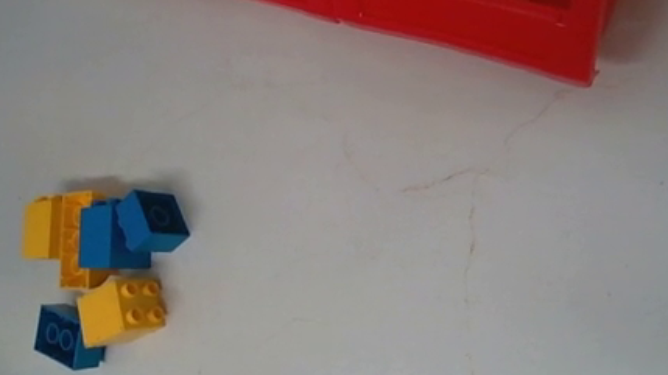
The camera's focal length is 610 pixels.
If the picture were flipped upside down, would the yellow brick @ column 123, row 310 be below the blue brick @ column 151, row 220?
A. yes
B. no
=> B.
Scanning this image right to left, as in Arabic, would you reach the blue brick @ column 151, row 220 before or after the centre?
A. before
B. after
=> B.
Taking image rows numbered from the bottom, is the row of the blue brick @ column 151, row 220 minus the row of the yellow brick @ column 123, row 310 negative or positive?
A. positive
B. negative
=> A.
